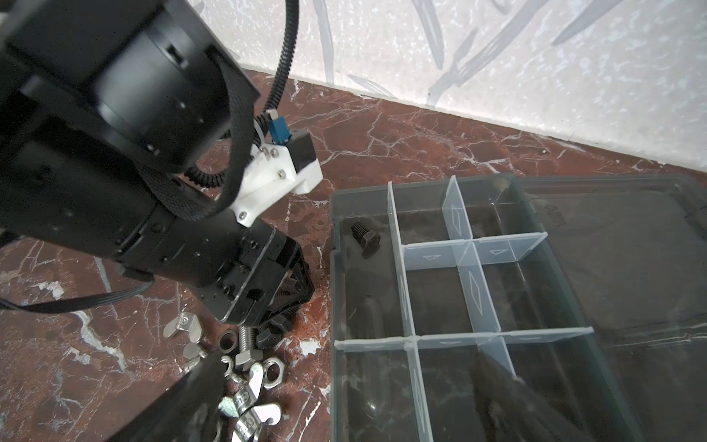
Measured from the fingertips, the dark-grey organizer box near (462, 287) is 20.4 centimetres away.
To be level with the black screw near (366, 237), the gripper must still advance 17.6 centimetres.
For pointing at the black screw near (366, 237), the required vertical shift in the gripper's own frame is down.
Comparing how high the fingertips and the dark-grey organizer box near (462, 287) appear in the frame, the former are lower.
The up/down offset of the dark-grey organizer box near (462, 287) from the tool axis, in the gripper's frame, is 8.4 centimetres down.
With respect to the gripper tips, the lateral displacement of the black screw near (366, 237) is 2.8 centimetres to the right.
